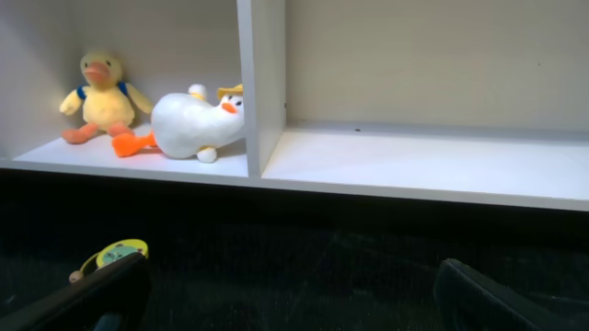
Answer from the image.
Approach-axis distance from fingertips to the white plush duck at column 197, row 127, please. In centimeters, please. approximately 24.2 centimeters
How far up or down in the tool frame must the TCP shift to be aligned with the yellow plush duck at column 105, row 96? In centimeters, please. 3.5 centimeters down
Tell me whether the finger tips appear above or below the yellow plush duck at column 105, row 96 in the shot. below
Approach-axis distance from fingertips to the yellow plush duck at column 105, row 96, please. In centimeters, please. approximately 33.7 centimeters
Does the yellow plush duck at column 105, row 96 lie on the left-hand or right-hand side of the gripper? left
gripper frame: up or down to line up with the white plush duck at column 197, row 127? down
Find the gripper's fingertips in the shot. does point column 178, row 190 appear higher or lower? higher
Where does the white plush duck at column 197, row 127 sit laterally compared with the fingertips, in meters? 0.111 meters to the left
